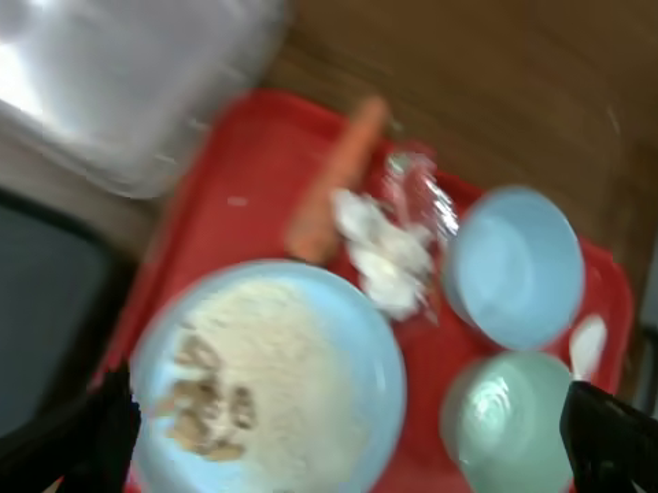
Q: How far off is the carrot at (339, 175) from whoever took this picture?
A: Its depth is about 30.9 cm.
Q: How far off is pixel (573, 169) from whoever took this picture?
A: Its depth is about 41.6 cm.
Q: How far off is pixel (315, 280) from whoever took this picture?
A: Its depth is about 31.5 cm.
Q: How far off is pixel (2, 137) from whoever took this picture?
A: Its depth is about 28.2 cm.
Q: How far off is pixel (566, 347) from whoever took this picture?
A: Its depth is about 39.2 cm.
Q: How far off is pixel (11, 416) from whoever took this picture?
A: Its depth is about 26.9 cm.
